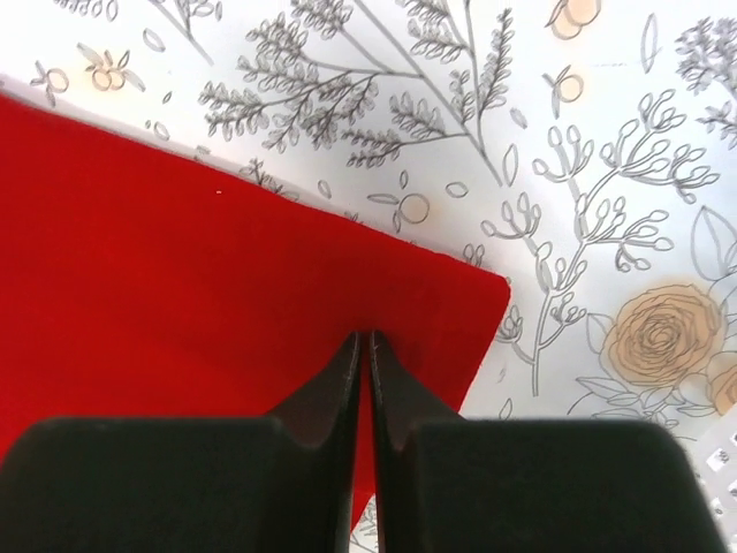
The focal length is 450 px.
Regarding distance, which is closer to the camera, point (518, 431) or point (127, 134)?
point (518, 431)

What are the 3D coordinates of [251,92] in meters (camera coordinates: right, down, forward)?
(-0.033, -0.053, 0.127)

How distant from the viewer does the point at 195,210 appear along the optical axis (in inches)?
5.32

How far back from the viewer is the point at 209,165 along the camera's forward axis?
13.4 centimetres

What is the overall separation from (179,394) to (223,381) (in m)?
0.017

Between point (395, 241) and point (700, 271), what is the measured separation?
0.327 ft

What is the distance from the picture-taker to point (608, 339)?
0.503ft

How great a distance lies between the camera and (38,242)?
13.8cm

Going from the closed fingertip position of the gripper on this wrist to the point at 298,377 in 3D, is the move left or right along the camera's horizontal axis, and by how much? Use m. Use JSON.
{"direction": "left", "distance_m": 0.022}

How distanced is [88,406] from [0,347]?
0.033 meters

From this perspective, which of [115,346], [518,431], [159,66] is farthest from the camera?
[115,346]

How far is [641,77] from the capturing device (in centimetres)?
12.5

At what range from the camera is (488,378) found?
0.521 feet

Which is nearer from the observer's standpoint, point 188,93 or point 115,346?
point 188,93

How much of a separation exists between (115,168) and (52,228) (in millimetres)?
28

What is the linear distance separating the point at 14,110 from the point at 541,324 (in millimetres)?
172

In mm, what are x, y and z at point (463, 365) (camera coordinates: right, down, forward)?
(31, 28, 150)

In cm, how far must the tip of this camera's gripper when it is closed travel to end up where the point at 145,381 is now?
7.6

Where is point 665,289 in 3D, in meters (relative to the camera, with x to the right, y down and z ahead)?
(0.097, 0.003, 0.147)

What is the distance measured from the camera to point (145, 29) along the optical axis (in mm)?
122

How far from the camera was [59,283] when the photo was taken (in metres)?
0.142

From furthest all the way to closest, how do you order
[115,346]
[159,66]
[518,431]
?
[115,346] > [159,66] > [518,431]

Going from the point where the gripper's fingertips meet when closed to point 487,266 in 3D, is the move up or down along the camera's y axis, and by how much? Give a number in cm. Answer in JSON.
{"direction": "up", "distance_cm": 2.4}

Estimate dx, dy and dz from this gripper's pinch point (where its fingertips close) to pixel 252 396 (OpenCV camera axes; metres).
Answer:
(-0.038, 0.020, 0.005)

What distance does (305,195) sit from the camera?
13.7 cm

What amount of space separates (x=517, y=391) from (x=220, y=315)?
106 mm
